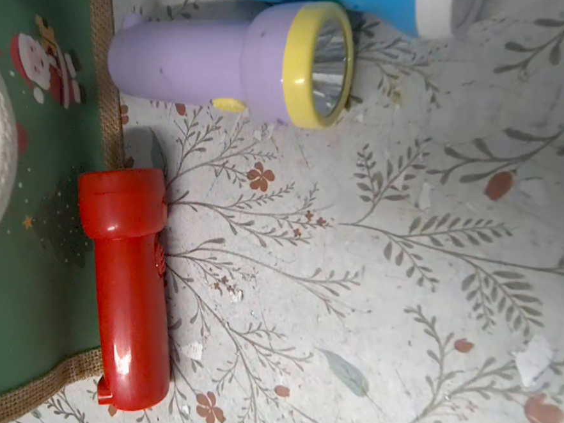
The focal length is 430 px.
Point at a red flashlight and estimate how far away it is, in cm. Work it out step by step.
Position in the image: (123, 210)
Edge pixels: (120, 170), (141, 410)
Size in pixels = sqrt((141 - 120)^2 + (410 - 170)^2) = 241 px
True size ≈ 11.7 cm
Depth = focal length * true size / size in pixels = 430 * 11.7 / 241 = 20.9 cm
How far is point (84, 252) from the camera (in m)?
0.256
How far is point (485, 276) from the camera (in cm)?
16.8
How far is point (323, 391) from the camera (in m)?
0.204
